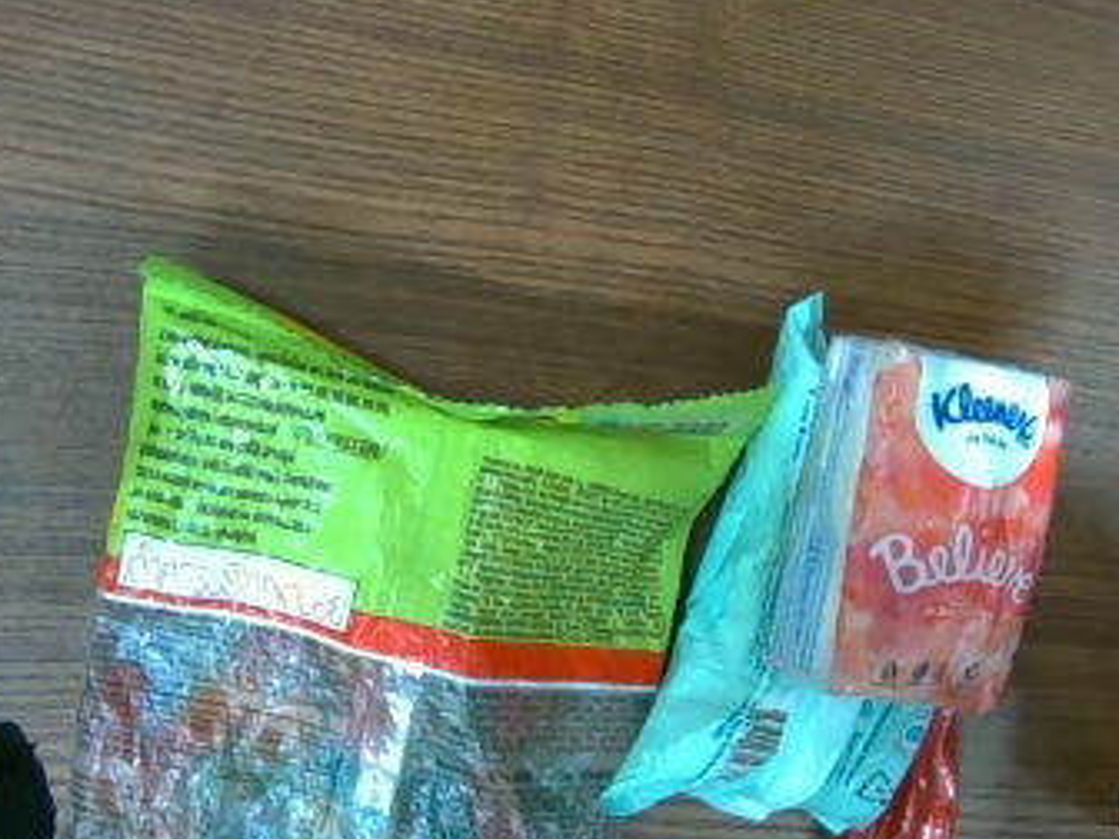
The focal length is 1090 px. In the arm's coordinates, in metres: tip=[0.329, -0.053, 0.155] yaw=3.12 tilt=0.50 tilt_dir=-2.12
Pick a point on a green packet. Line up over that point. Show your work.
Green packet: at (394, 560)
Where the gripper would land: (413, 534)
Error right in the image ≈ -0.004 m
Error up in the image ≈ -0.006 m
Image right, in the arm's axes = (cos(yaw), sin(yaw)) = (cos(3.12), sin(3.12)) = (-1.000, 0.022)
Image up, in the arm's axes = (-sin(yaw), cos(yaw)) = (-0.022, -1.000)
Move = error right * image right + error up * image up = -0.004 * (-1.000, 0.022) + (-0.006) * (-0.022, -1.000) = (0.004, 0.006) m
Target = tip + move = (0.329, -0.053) + (0.004, 0.006) = (0.333, -0.047) m
Length of the move = sqrt(0.004^2 + 0.006^2) = 0.007 m
Already lined up (within 0.02 m)? 0.007 < 0.02, so yes
